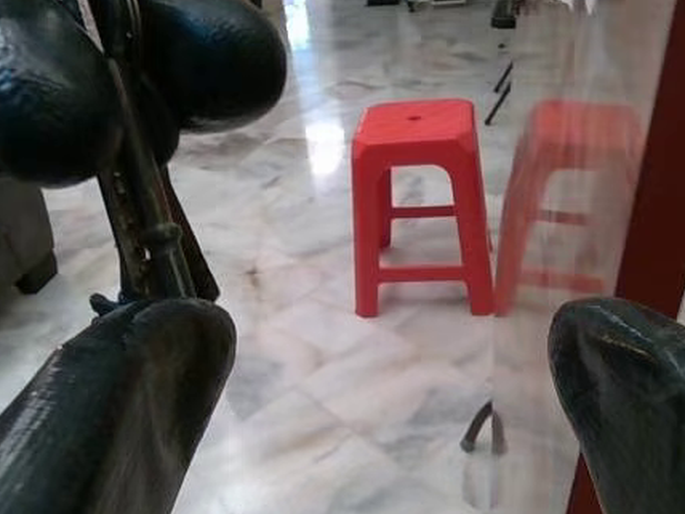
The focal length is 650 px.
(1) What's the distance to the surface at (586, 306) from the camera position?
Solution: 9.2 cm
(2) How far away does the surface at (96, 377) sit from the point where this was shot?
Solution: 6.6 cm
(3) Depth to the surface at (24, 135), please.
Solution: 8.8 cm
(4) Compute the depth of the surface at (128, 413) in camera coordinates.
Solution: 6.6 cm
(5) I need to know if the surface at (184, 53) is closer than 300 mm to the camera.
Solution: yes
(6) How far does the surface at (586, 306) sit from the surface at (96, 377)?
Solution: 6.6 cm
